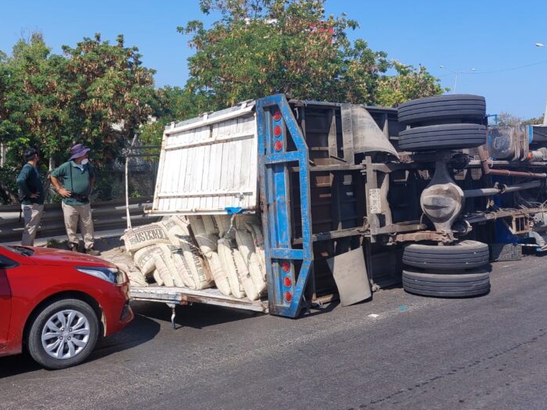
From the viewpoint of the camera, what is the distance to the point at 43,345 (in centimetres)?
505

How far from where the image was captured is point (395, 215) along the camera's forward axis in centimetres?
840

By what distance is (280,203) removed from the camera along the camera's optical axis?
663cm

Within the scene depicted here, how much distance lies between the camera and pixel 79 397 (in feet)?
14.7

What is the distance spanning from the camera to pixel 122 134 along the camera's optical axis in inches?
483

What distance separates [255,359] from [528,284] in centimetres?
513

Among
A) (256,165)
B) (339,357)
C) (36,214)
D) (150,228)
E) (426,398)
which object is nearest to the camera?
(426,398)

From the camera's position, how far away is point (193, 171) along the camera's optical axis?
7547mm

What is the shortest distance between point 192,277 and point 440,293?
3280 mm

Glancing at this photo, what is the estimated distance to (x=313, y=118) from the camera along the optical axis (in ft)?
24.3

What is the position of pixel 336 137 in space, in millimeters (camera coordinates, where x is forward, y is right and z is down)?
(7607, 813, -889)

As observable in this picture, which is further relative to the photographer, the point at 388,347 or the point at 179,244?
the point at 179,244

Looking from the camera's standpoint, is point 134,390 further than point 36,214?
No

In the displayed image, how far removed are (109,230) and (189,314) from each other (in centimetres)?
502

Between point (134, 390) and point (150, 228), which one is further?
point (150, 228)

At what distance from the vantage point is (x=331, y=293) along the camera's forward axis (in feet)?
24.9

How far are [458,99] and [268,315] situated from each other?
3.80 meters

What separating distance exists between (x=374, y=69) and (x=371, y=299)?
46.6ft

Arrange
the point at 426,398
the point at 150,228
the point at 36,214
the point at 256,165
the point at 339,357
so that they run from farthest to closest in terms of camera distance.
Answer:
the point at 36,214 → the point at 150,228 → the point at 256,165 → the point at 339,357 → the point at 426,398

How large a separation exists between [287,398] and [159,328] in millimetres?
2700

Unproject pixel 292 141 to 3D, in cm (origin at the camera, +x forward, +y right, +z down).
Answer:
(689, 22, -75)

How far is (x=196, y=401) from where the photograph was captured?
4389mm

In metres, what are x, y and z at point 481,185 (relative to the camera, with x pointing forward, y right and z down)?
(10.40, 3.65, -0.33)
